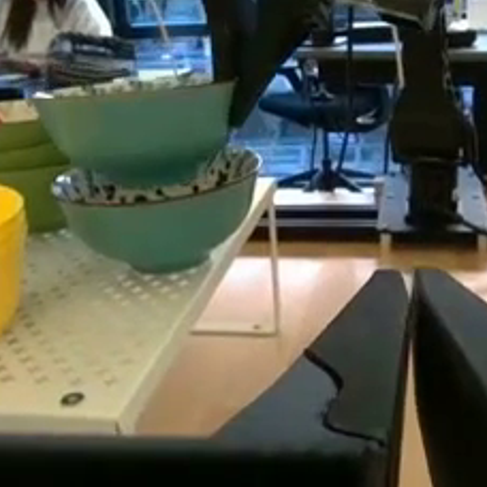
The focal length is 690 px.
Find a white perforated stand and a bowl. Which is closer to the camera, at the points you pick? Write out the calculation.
White perforated stand: pixel (63, 376), depth: about 29.5 cm
Bowl: pixel (152, 227), depth: about 35.5 cm
Comparison: 29.5 < 35.5
Closer to the camera: white perforated stand
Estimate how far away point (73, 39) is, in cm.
231.2
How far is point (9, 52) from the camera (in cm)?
235.4
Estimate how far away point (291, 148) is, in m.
3.184
